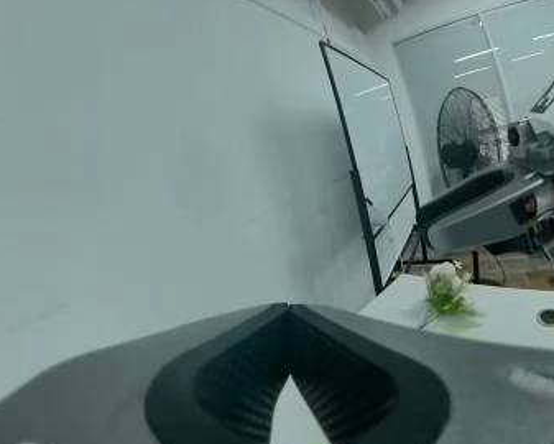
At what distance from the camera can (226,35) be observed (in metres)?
0.845

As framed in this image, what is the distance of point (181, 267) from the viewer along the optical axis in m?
0.716

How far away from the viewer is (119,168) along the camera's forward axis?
58.4 centimetres

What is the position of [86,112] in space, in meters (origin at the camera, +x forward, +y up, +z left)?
(0.508, 0.264, 0.498)

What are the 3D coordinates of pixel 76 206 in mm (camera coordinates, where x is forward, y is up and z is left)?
(507, 22, 482)

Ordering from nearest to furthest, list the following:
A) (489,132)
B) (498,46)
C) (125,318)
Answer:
(125,318)
(489,132)
(498,46)

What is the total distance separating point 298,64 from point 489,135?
4.126 ft

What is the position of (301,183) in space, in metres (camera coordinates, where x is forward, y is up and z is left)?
(1.162, 0.183, -0.118)

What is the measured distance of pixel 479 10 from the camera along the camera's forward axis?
5.025ft

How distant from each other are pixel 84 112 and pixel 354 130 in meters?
0.958

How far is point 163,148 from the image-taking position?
0.676 m

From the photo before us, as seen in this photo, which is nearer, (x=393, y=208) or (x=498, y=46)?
(x=393, y=208)

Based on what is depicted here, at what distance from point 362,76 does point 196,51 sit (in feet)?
2.931

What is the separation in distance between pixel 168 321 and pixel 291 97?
1.105 metres

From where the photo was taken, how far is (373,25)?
2238mm

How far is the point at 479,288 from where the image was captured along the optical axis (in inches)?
22.39

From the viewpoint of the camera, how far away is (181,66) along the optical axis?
2.320ft

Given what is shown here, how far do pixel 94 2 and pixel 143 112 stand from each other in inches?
15.66

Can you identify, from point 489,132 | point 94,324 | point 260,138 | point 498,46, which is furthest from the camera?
point 498,46

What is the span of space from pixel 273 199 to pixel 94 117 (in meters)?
0.697

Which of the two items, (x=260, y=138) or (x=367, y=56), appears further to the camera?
(x=367, y=56)

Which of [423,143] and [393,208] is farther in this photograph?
[423,143]

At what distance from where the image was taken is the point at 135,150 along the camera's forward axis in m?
0.616
